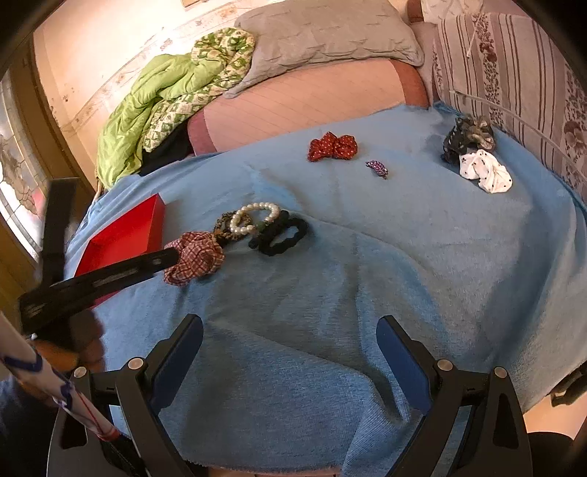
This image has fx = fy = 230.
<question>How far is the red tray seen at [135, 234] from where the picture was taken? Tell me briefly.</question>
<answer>It's roughly 39.7cm from the lens.</answer>
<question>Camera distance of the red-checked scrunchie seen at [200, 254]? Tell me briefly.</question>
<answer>The red-checked scrunchie seen at [200, 254] sits about 22.7cm away.</answer>
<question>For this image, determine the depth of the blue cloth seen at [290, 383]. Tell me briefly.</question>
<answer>The camera is 14.2cm from the blue cloth seen at [290, 383].</answer>
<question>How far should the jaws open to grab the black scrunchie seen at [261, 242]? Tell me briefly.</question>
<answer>Looks like 5.9cm.</answer>
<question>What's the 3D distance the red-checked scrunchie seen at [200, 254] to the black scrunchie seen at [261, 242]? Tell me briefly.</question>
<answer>About 6.9cm.</answer>
